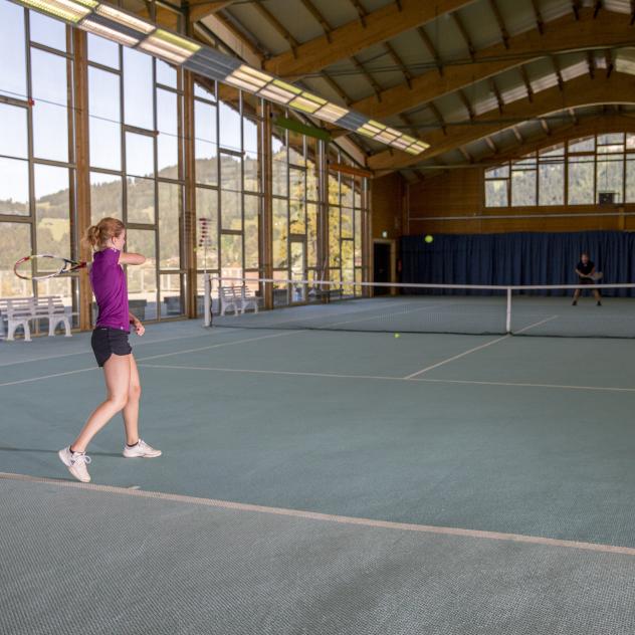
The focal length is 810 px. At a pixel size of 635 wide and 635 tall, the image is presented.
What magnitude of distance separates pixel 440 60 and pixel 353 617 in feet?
68.6

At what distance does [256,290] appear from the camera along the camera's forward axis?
24062 millimetres

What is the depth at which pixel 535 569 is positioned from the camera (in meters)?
3.41

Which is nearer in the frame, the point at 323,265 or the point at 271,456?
the point at 271,456

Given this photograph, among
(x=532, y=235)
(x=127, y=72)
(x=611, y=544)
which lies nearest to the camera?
(x=611, y=544)

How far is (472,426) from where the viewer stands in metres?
6.71

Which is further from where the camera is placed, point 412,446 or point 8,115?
point 8,115

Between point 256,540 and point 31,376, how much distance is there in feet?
22.7

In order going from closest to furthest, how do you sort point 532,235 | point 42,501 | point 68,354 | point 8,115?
point 42,501 → point 68,354 → point 8,115 → point 532,235

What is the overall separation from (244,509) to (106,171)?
1418 centimetres

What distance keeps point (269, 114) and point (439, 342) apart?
1221 centimetres

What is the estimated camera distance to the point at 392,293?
34656 mm

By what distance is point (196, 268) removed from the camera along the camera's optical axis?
66.8ft

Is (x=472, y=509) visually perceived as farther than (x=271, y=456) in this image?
No

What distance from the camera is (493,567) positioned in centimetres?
343

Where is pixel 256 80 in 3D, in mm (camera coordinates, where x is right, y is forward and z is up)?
(-1268, 16828, 4935)

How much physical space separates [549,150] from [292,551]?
31.2m

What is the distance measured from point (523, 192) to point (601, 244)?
3753mm

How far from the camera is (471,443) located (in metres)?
6.03

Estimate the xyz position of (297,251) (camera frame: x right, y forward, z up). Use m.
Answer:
(-0.63, 26.06, 2.13)

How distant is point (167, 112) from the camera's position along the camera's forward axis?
19.3 metres

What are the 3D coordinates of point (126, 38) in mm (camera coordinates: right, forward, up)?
(-3225, 13594, 4697)

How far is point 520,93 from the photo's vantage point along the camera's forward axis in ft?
91.7
